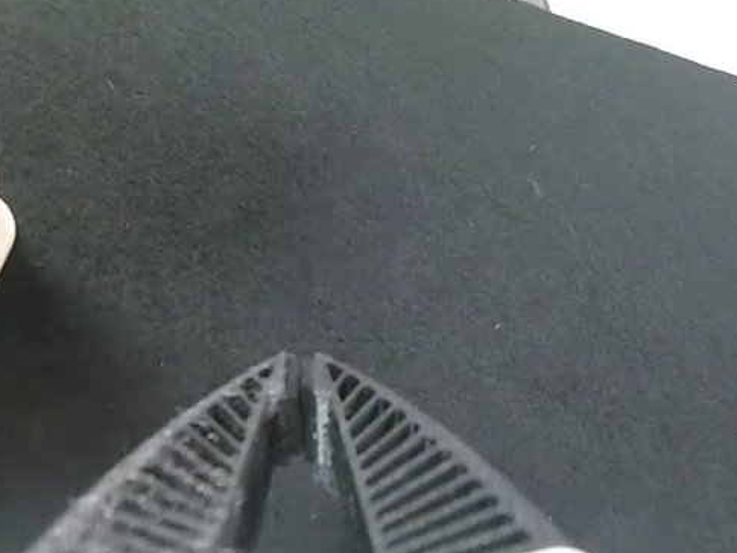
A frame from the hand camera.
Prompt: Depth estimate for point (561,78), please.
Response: Roughly 40.2 cm.

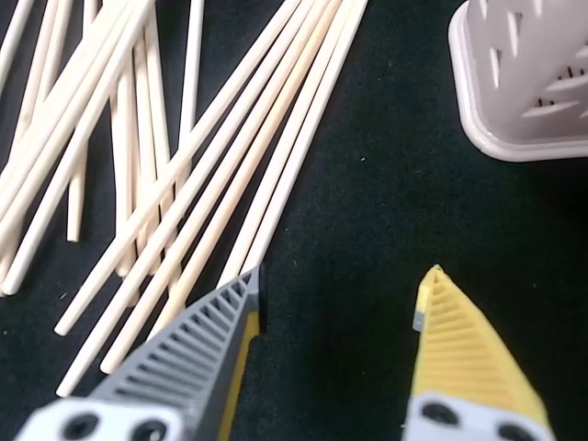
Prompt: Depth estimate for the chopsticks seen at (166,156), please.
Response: Roughly 16.9 cm.

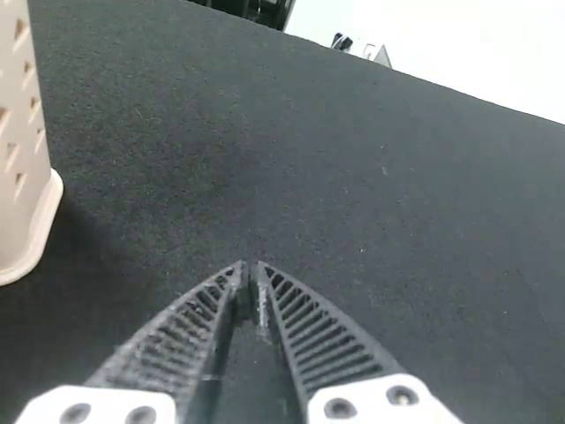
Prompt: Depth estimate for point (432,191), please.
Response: Roughly 32.0 cm.

